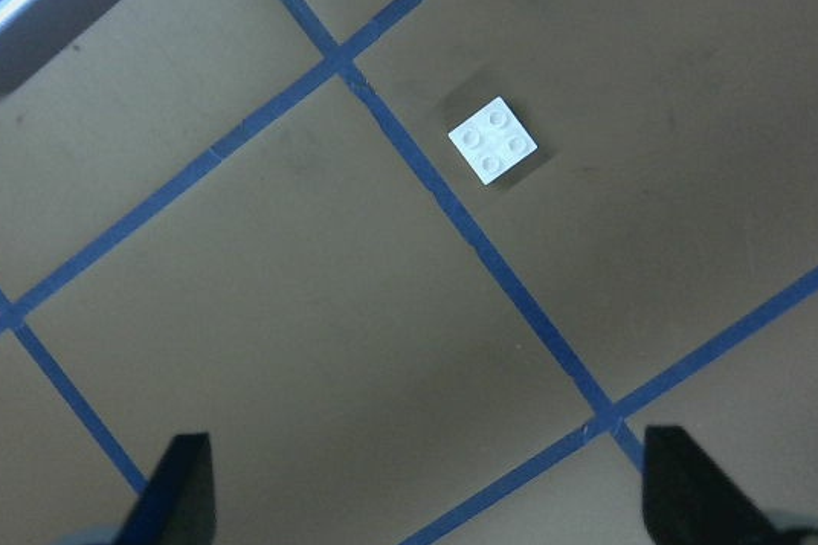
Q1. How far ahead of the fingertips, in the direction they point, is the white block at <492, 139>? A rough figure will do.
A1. 19 cm.

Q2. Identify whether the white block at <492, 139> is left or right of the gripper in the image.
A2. Right.

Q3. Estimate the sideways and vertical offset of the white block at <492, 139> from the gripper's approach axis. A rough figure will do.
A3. Right: 5 cm, up: 6 cm.

